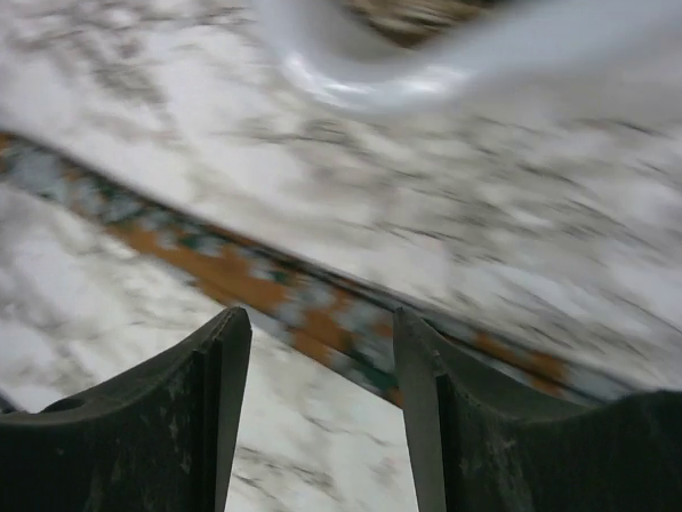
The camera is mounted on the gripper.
between the spot at pixel <281, 452> and the spot at pixel <448, 430> which is further from camera

the spot at pixel <281, 452>

between the spot at pixel <71, 132> and the spot at pixel <335, 302> which is further from camera

the spot at pixel <71, 132>

between the spot at pixel <41, 366> and the spot at pixel <505, 276> which is further from camera

the spot at pixel <41, 366>

i need the depth for the spot at pixel <403, 24>

8.2 in

Determine the distance from the spot at pixel <335, 302> to the spot at pixel <403, 24>.

5.6 in

